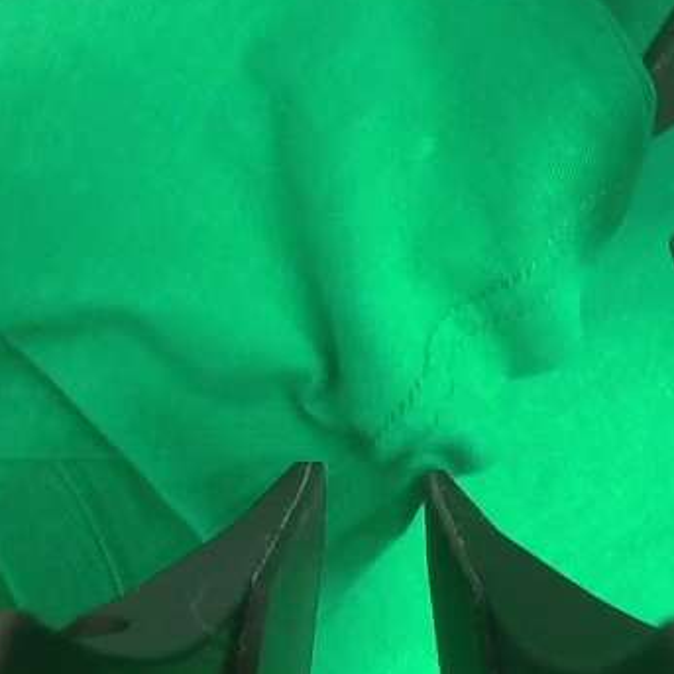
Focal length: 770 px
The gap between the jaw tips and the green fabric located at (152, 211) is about 6.4 centimeters.
